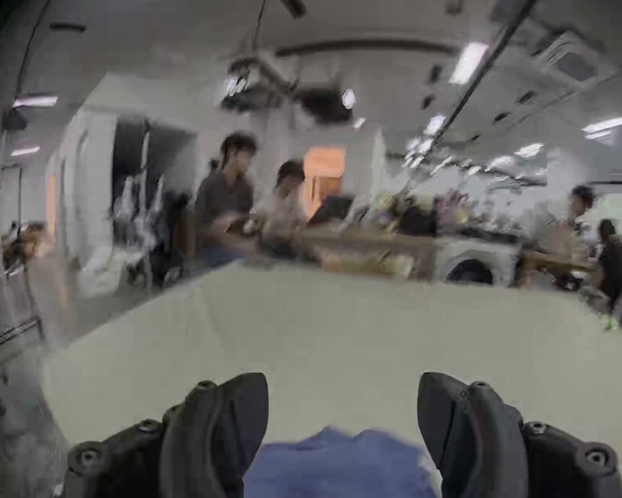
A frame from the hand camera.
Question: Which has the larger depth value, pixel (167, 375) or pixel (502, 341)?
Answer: pixel (502, 341)

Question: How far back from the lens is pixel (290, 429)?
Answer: about 30.4 cm

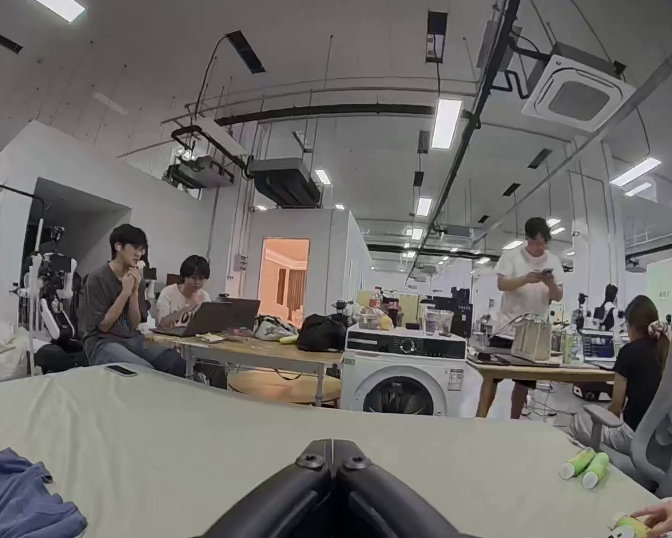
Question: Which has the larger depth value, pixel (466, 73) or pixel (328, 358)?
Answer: pixel (466, 73)

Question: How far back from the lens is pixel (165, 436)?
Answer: about 59.7 cm

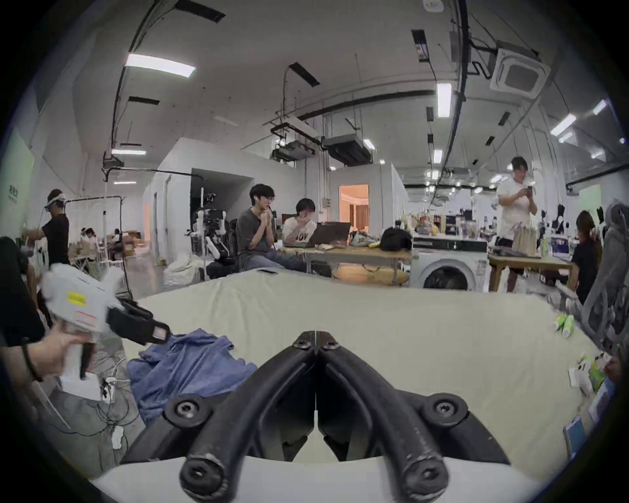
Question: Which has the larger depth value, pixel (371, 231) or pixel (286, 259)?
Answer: pixel (371, 231)

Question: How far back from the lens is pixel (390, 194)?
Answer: about 570.8 cm

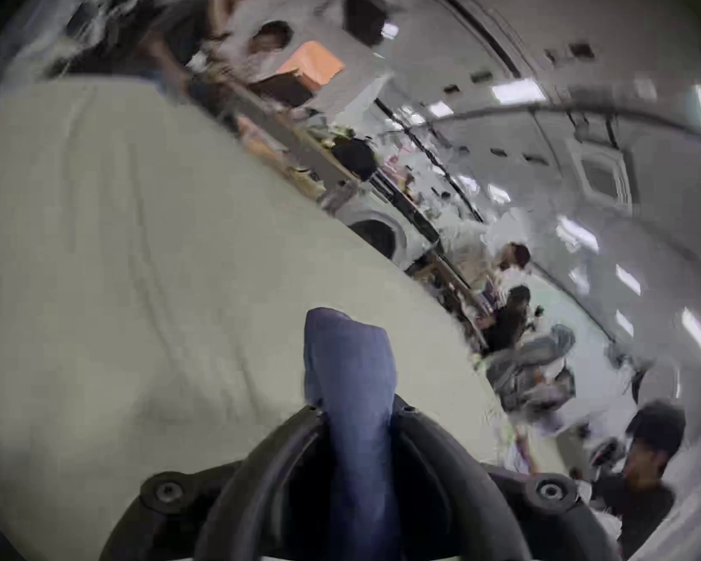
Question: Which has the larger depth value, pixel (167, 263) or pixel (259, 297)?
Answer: pixel (259, 297)

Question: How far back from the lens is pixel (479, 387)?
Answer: about 79.2 cm

